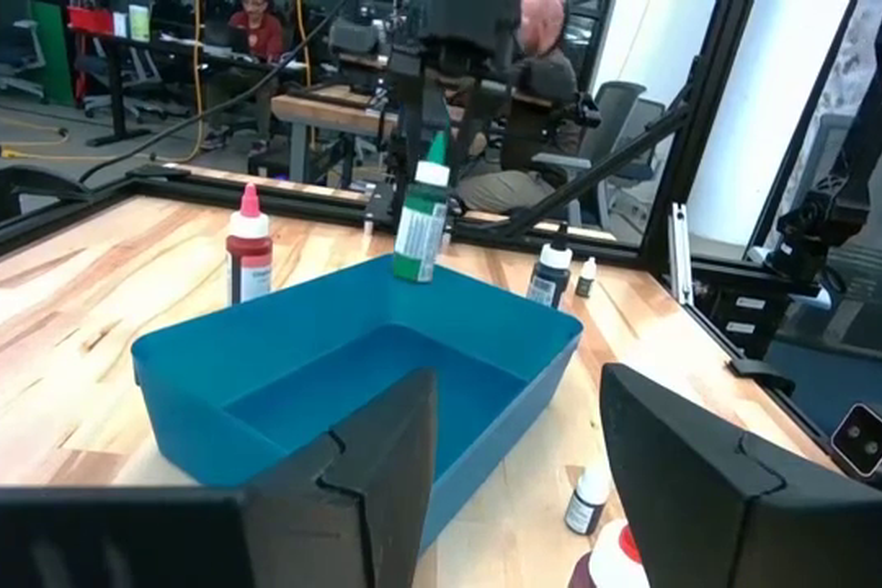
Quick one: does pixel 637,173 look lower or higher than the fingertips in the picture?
higher

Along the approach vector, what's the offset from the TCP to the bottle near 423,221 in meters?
0.315m

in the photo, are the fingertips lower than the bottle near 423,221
yes

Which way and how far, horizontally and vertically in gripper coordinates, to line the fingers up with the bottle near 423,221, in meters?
0.052m left, then 0.029m down

